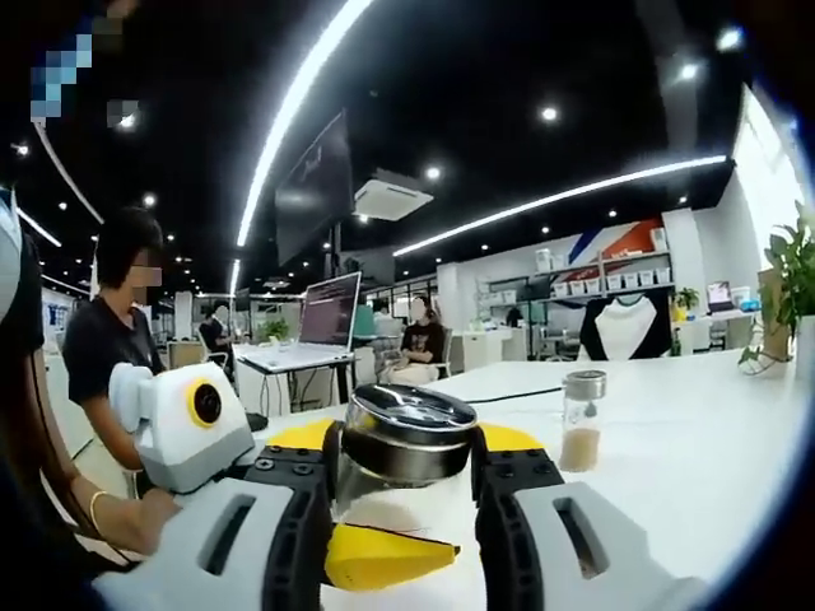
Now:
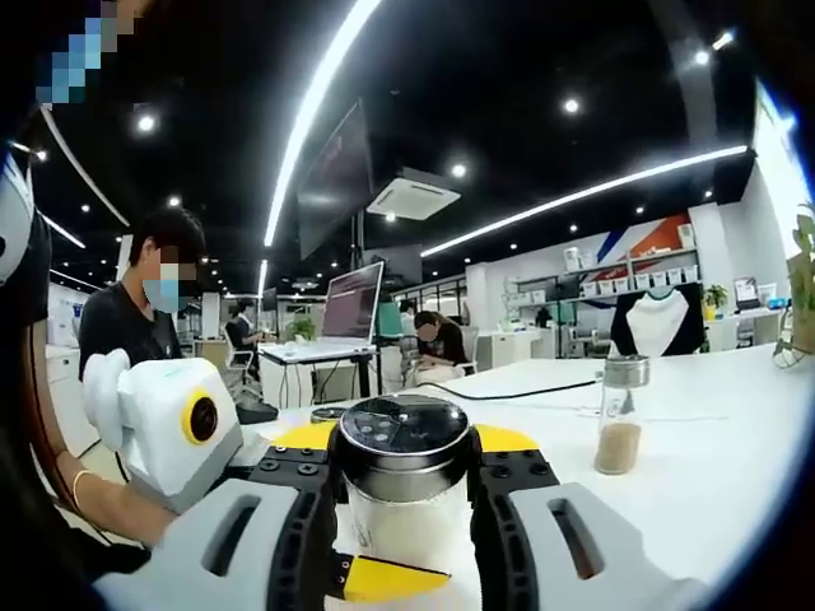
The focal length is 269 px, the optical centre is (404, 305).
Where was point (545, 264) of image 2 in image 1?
[517, 264]
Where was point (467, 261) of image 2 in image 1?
[439, 261]
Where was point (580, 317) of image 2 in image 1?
[551, 317]
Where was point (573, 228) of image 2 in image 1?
[545, 230]
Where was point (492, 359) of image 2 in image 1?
[463, 359]
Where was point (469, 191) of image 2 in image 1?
[442, 193]
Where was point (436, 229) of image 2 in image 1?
[408, 230]
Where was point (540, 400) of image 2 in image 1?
[514, 404]
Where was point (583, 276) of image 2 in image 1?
[555, 277]
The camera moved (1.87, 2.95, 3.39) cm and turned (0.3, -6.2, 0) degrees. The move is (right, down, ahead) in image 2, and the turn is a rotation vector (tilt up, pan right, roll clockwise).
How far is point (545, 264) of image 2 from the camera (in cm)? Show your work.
In image 1: (517, 264)
Lens distortion: too large to triangulate
Depth by eye: about 499.8 cm
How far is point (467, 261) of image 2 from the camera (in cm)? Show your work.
In image 1: (439, 261)
Lens distortion: small
Without the rotation = (439, 261) rotated by (-0.3, 6.2, 0) degrees = (469, 262)
Parallax in x = 469 - 467 = 2 px, too small to triangulate
Depth by eye: about 569.4 cm
